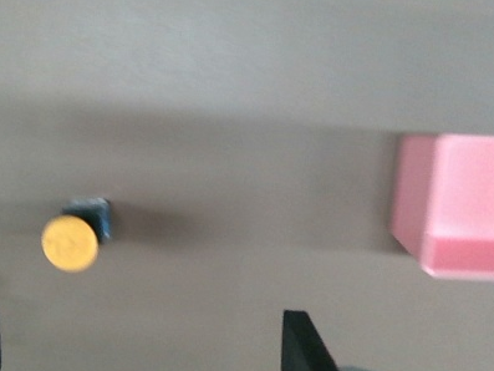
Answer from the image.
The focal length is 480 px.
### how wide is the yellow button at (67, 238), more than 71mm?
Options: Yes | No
No

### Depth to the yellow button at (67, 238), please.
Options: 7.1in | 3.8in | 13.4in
13.4in

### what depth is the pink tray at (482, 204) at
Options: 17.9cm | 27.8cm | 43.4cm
43.4cm

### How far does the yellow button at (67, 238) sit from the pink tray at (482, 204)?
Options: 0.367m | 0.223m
0.367m

